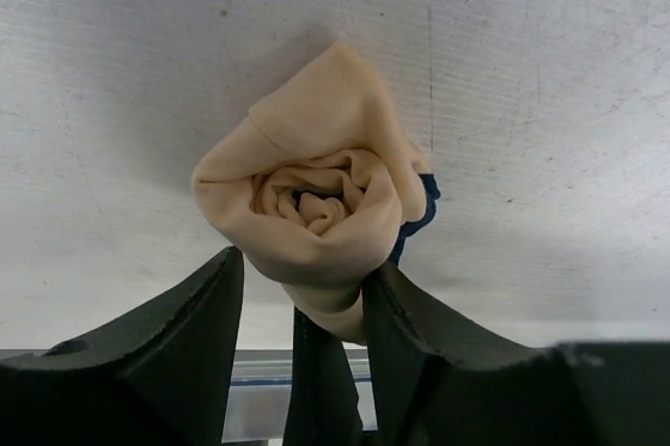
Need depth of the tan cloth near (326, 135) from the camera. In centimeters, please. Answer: Approximately 10.7 cm.
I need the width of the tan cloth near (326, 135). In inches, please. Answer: It measures about 1.9 in.
